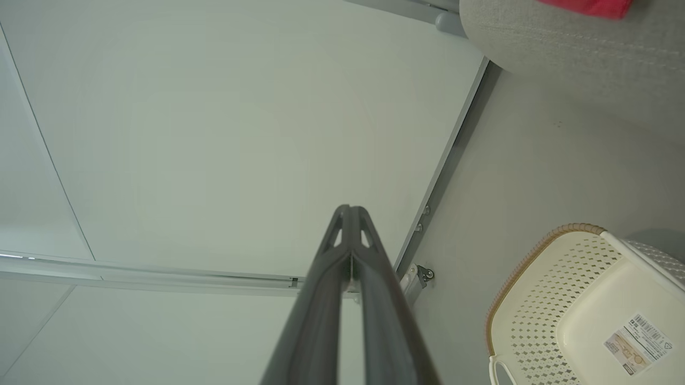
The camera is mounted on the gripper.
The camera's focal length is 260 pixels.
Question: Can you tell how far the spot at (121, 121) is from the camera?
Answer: 699 millimetres

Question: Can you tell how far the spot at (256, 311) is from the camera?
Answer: 891 millimetres

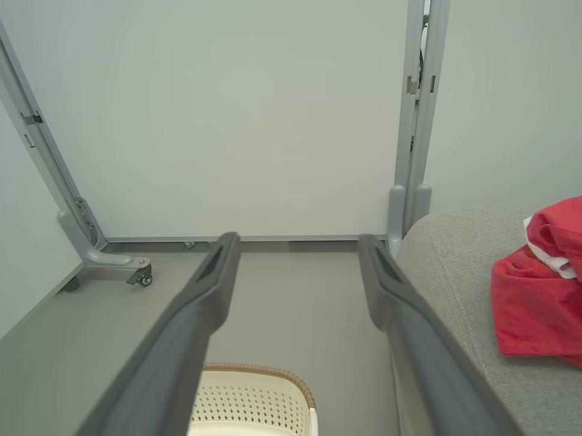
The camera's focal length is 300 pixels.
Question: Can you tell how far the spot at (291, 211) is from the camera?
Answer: 862 millimetres

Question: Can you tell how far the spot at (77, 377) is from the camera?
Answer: 655 millimetres

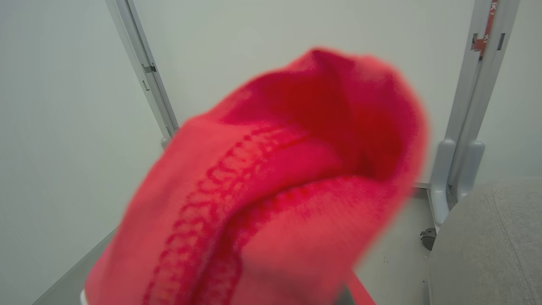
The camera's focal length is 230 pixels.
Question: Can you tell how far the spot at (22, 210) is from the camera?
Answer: 517 millimetres

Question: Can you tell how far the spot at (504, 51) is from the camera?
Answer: 483 millimetres

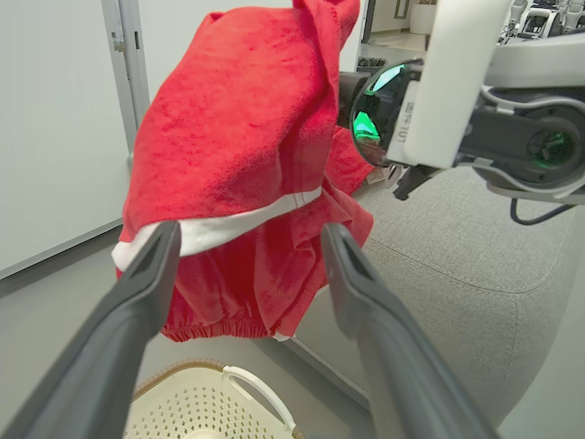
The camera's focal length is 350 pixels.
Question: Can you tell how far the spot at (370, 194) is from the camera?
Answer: 480 millimetres

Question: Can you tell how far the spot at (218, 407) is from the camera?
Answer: 484 millimetres

